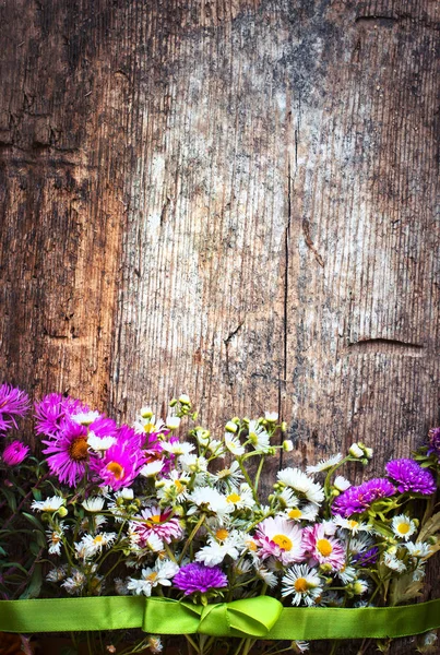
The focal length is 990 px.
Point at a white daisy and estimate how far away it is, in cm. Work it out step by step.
Location: (153, 578)
Opposite edges: (130, 590), (176, 564)
Span in pixels = √((176 − 130)² + (590 − 564)²) = 53 px
True span ≈ 2.8 cm
Distance from the camera = focal length × true span ÷ span in pixels = 990 × 2.8 ÷ 53 = 52.3 cm
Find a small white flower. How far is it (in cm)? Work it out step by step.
Location: (301, 584)
Opposite edges: (288, 569), (314, 603)
Span in pixels = √((314 − 288)² + (603 − 569)²) = 43 px
True span ≈ 2.3 cm
Distance from the camera = focal length × true span ÷ span in pixels = 990 × 2.3 ÷ 43 = 53.0 cm
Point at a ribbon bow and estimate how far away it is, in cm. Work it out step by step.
Location: (213, 617)
Opposite edges: (144, 618), (280, 615)
Span in pixels = √((280 − 144)² + (618 − 615)²) = 136 px
True span ≈ 7.2 cm
Distance from the camera = focal length × true span ÷ span in pixels = 990 × 7.2 ÷ 136 = 52.4 cm
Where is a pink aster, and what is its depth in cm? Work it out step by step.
Location: (69, 452)
Opposite edges: (68, 484), (69, 418)
Span in pixels = √((69 − 68)² + (484 − 418)²) = 66 px
True span ≈ 3.6 cm
Distance from the camera = focal length × true span ÷ span in pixels = 990 × 3.6 ÷ 66 = 54.0 cm
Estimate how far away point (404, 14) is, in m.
0.585
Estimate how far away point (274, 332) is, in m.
0.579
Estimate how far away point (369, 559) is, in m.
0.547
